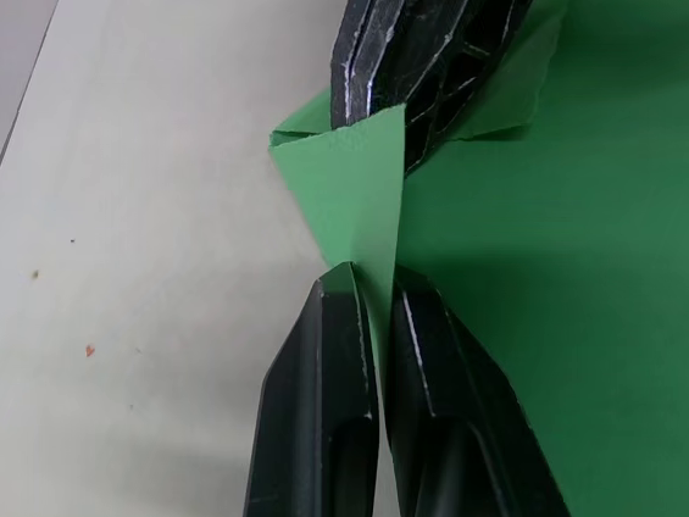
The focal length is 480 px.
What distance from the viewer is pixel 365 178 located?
3.59 inches

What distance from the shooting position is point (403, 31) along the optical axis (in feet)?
0.294

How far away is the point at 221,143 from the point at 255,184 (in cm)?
2.8

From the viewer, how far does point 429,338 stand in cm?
7.0

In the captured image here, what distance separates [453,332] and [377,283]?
0.060 ft

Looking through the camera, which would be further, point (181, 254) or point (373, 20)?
point (181, 254)

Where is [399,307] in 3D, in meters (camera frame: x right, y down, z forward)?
(0.009, 0.008, 0.076)

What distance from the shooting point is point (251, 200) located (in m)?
0.154

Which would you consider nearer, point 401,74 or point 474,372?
point 474,372

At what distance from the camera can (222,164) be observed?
0.550 ft

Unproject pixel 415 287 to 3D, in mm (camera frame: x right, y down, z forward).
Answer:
(12, 5, 79)

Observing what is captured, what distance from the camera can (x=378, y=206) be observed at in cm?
8.7

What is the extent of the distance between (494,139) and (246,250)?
0.259 feet

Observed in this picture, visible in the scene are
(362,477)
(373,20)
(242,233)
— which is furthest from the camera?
(242,233)

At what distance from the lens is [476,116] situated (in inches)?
4.50

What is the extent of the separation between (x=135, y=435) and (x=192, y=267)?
5.6 cm

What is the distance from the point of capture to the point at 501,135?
11.3cm

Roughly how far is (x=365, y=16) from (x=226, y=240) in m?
0.086

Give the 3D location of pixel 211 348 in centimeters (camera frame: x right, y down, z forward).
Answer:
(-4.0, 2.7, 14.5)

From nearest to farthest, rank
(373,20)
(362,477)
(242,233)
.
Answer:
(362,477) → (373,20) → (242,233)

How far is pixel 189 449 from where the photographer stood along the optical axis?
13.9 cm

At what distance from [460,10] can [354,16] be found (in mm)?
24

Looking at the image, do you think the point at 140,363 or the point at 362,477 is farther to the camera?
the point at 140,363
